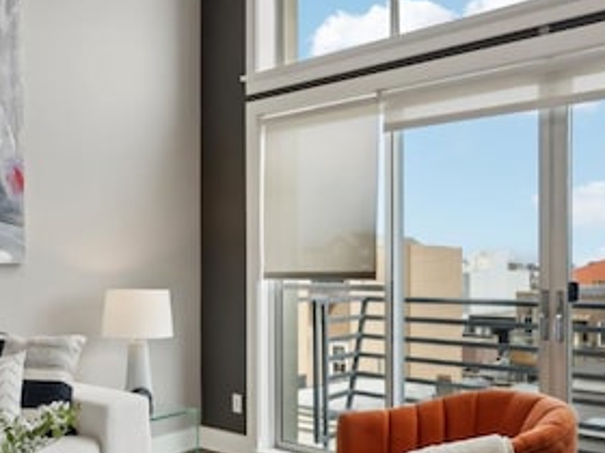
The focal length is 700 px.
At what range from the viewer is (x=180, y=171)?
14.4 ft

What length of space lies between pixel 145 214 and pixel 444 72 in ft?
6.14

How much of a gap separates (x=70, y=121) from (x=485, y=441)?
2793mm

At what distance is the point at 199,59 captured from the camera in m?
4.57

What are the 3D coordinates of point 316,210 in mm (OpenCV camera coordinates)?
(78, -84, 4008)

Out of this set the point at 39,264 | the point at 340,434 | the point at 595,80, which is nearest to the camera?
the point at 340,434

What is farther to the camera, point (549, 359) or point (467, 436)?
point (549, 359)

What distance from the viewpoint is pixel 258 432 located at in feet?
13.5

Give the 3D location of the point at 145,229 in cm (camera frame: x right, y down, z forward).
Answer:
(-93, 3, 412)

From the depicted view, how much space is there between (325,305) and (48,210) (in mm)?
1644

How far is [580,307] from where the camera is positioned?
3111mm

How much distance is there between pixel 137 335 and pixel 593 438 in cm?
224

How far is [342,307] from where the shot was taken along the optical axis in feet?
13.3

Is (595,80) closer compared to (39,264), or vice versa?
(595,80)

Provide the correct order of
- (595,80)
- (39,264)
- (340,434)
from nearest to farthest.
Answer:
1. (340,434)
2. (595,80)
3. (39,264)

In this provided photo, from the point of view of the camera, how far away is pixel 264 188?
423 centimetres

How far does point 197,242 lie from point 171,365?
2.62 feet

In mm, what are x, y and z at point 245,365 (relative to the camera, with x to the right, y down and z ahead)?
(-349, 853, 4191)

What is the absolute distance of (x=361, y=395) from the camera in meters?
3.99

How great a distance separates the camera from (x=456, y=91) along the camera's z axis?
3449mm

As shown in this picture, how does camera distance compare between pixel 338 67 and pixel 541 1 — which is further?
pixel 338 67

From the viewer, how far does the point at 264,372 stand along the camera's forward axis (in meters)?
4.17

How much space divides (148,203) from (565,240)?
91.5 inches
